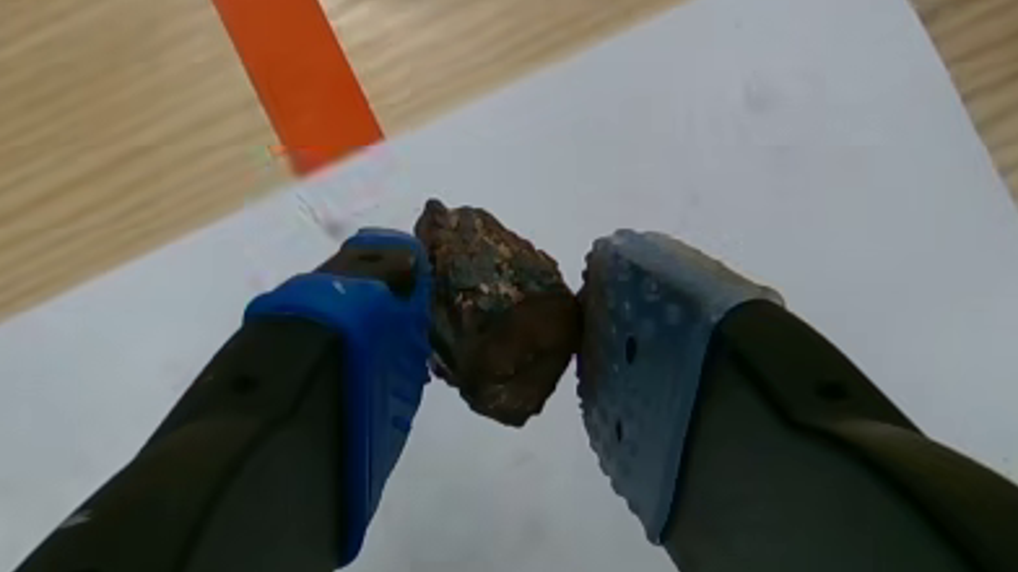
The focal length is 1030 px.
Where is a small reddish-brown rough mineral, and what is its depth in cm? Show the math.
Position in the image: (505, 308)
Edges: (491, 216), (519, 425)
Span in pixels = √((519 − 491)² + (425 − 216)²) = 211 px
Physical span ≈ 3.3 cm
Distance = focal length × physical span / span in pixels = 1030 × 3.3 / 211 = 16.1 cm
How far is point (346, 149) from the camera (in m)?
0.210
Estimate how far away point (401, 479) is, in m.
0.205
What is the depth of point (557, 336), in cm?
15.2
